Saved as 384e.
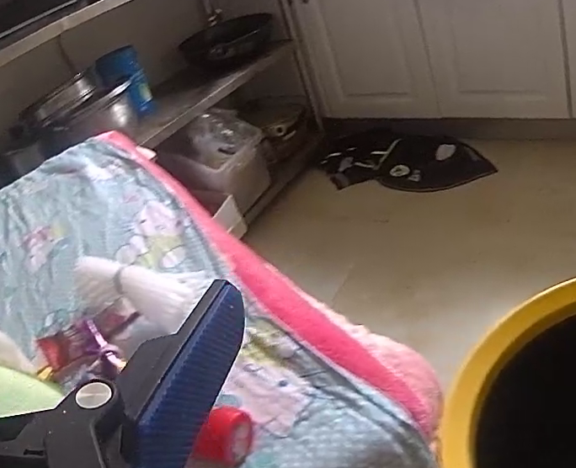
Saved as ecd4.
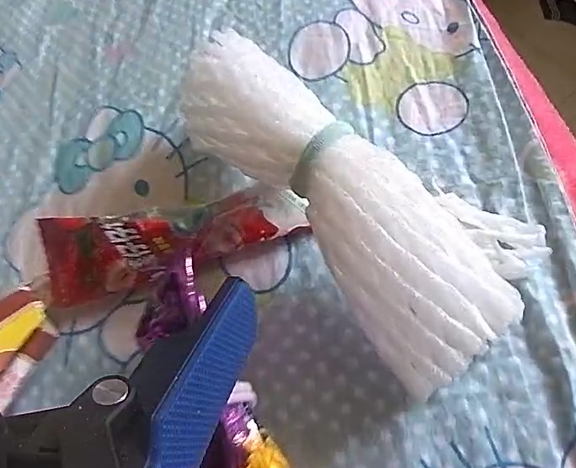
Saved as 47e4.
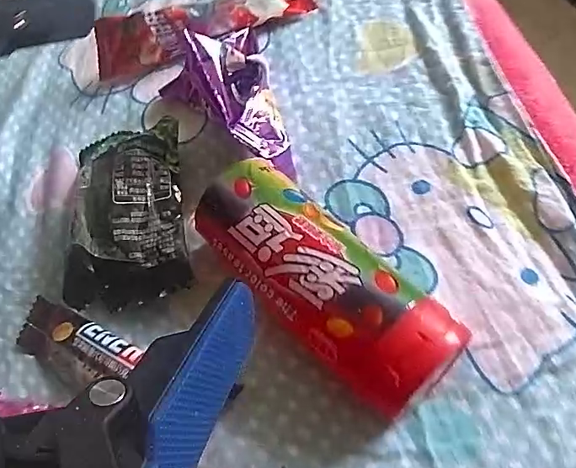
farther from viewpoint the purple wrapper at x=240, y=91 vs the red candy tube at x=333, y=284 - the purple wrapper
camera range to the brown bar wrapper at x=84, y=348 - 0.16 meters
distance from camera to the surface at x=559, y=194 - 0.17 meters
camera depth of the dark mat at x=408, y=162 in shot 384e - 1.54 meters
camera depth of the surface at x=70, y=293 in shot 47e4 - 0.17 meters
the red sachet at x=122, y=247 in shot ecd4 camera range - 0.16 meters
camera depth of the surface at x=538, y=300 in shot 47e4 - 0.15 meters
